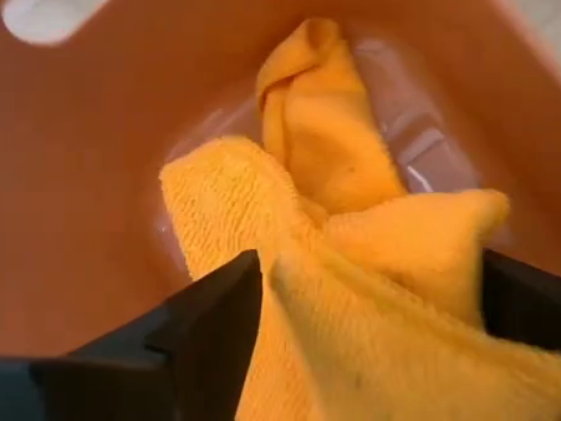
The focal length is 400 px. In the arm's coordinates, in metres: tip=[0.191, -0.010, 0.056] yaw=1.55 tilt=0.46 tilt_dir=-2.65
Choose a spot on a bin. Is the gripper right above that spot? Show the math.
Bin: at (62, 120)
Where the gripper would land: (391, 250)
Offset right in the picture ≈ -0.111 m
Offset up in the picture ≈ 0.051 m
Picture right, in the arm's axes = (cos(yaw), sin(yaw)) = (cos(1.55), sin(1.55)) = (0.021, 1.000)
Picture up, in the arm's axes = (-sin(yaw), cos(yaw)) = (-1.000, 0.021)
Move = offset right * picture right + offset up * picture up = -0.111 * (0.021, 1.000) + 0.051 * (-1.000, 0.021) = (-0.053, -0.110) m
Target = tip + move = (0.191, -0.010) + (-0.053, -0.110) = (0.138, -0.120) m
Distance to move = sqrt((-0.053)^2 + (-0.110)^2) = 0.122 m
Lined up (within 0.02 m)? 0.122 >= 0.02, so no
